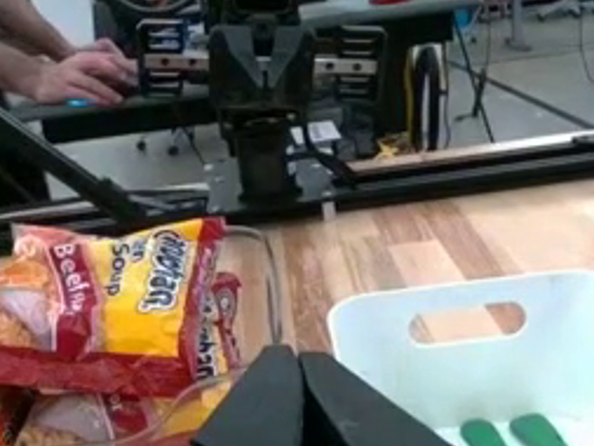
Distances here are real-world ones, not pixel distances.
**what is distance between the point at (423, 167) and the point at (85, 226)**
Around 0.361m.

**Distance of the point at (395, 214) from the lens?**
Approximately 0.738m.

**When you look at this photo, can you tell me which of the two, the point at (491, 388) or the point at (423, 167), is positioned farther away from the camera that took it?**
It would be the point at (423, 167).

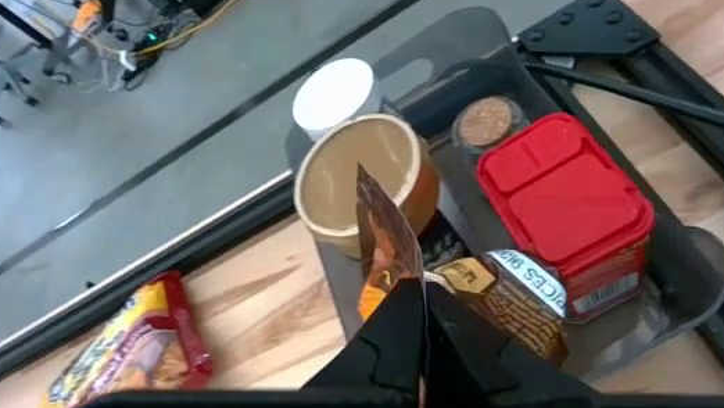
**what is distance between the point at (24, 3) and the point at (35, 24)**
Around 0.145m.

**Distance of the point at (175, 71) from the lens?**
Approximately 2.510m.

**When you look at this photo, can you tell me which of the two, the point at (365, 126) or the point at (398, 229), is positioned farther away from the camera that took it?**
It would be the point at (365, 126).

